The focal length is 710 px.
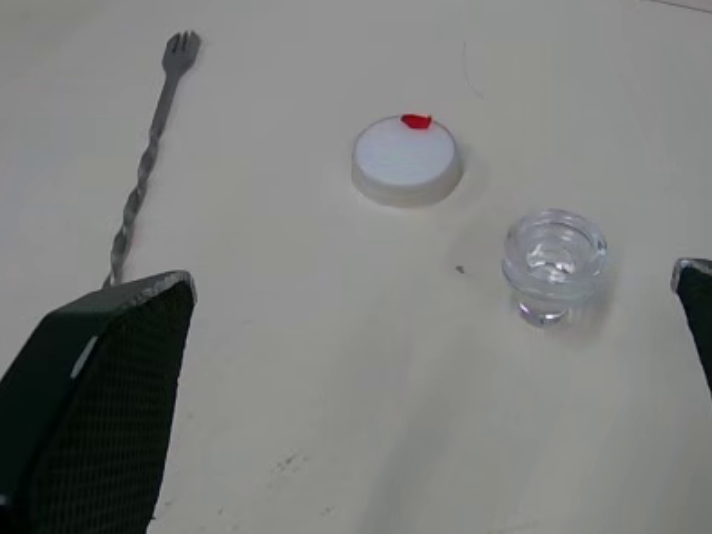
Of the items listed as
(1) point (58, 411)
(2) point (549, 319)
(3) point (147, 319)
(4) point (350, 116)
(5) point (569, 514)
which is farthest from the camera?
(4) point (350, 116)

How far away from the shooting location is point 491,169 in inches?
10.37

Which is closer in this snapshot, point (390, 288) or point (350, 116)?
point (390, 288)

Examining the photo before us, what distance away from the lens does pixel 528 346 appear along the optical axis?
0.705 feet

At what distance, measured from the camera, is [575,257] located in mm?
218

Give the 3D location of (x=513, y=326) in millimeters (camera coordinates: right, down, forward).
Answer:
(48, 18, 220)

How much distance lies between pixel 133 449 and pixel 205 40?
286mm

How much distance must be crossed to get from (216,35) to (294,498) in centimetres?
22.8

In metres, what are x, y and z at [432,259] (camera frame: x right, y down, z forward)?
(0.025, -0.003, 0.238)

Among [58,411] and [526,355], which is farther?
[526,355]

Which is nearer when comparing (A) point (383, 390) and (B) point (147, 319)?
(B) point (147, 319)

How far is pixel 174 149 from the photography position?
0.282 m

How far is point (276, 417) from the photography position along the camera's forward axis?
0.674 ft

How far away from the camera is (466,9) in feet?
1.112

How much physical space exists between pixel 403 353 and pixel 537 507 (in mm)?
58

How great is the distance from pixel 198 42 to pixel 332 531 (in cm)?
23.3

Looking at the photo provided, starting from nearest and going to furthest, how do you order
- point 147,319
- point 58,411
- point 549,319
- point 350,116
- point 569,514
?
point 58,411, point 147,319, point 569,514, point 549,319, point 350,116

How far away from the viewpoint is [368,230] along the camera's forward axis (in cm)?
24.8

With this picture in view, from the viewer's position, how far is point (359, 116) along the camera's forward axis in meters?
0.288

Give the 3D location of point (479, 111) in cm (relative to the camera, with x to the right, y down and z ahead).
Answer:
(5.0, -6.3, 28.6)

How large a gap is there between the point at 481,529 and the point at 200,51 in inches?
9.52

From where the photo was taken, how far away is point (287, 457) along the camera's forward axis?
198 millimetres

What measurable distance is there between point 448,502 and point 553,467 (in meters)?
0.029
